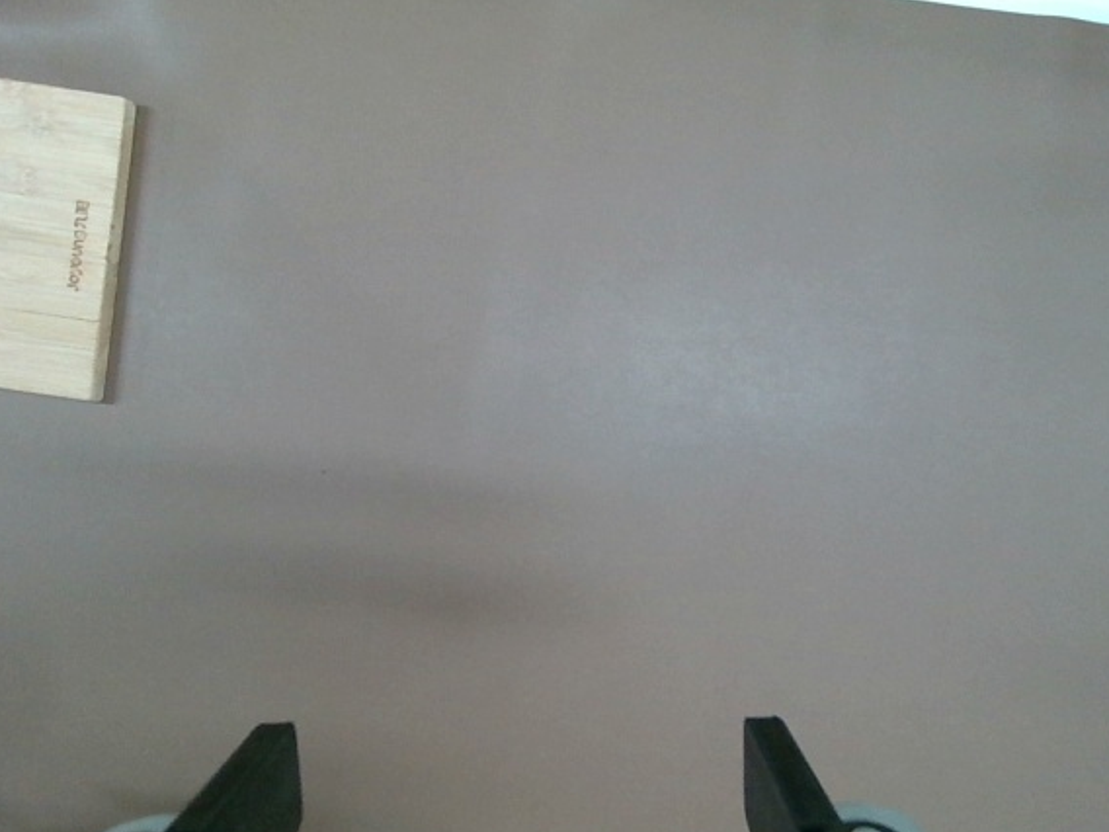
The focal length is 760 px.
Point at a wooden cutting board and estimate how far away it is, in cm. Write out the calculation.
Pixel: (43, 155)
Edge pixels: (7, 387), (41, 86)
Size in pixels = sqrt((41 - 7)^2 + (387 - 86)^2) = 303 px
Actual size: about 23.3 cm
Distance from the camera = focal length * actual size / size in pixels = 760 * 23.3 / 303 = 58.4 cm
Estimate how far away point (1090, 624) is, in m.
0.603
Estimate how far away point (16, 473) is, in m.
0.605
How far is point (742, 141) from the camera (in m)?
0.592
